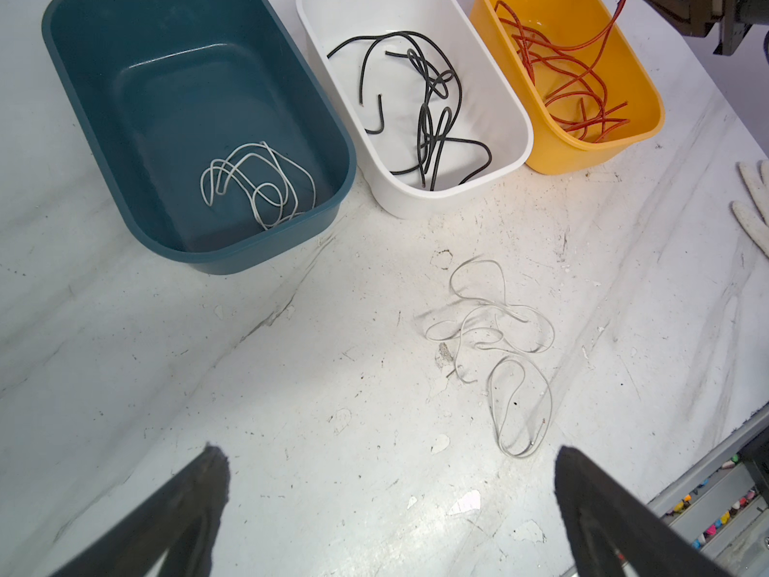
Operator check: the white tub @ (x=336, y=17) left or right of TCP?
Going by the photo, left.
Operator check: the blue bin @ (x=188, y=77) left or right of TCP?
Going by the photo, left.
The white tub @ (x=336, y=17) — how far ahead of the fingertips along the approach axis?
36.3 cm or so.
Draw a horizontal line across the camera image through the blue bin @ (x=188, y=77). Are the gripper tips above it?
No.
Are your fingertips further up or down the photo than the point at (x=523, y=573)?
In the photo, the fingertips appear further up.
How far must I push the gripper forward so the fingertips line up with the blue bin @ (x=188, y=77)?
The blue bin @ (x=188, y=77): 30.5 cm.
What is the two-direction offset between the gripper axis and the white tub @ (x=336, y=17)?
Move the gripper 5.6 cm left and 16.5 cm up.
